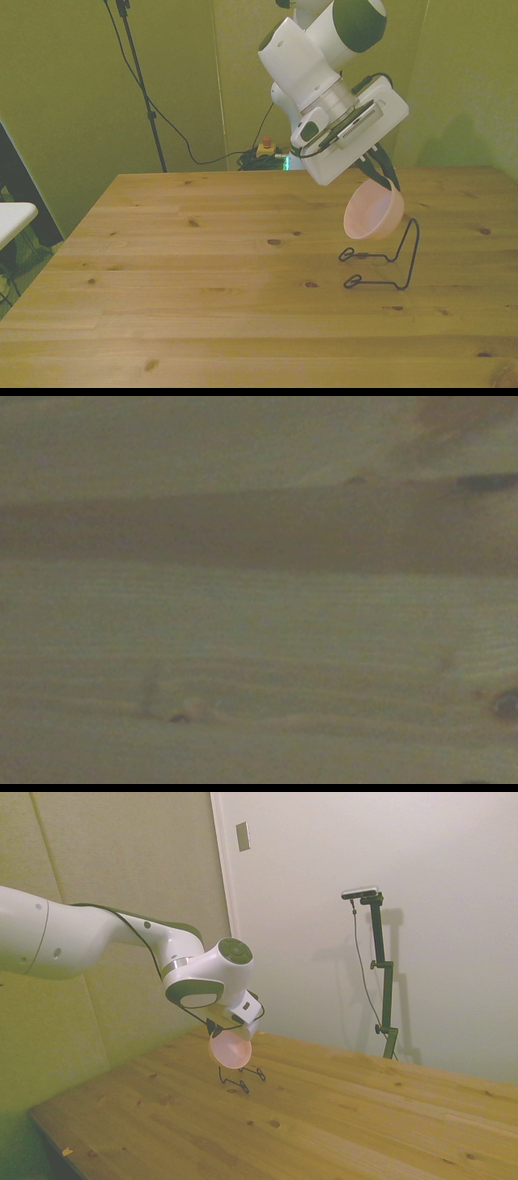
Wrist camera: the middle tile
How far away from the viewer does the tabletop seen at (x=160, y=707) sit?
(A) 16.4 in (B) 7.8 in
A
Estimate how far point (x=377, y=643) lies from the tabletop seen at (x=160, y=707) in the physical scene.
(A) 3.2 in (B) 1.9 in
A
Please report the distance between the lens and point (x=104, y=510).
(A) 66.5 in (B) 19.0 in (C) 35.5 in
B
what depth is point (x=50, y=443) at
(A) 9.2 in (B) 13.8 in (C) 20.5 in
C
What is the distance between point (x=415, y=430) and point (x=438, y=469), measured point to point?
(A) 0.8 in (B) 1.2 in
A
